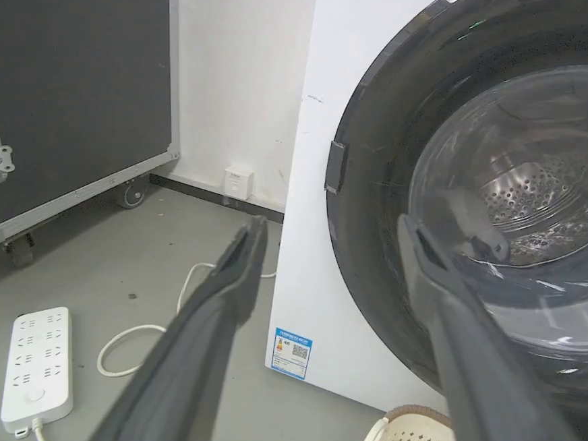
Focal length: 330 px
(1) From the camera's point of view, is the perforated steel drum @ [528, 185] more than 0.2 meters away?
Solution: yes
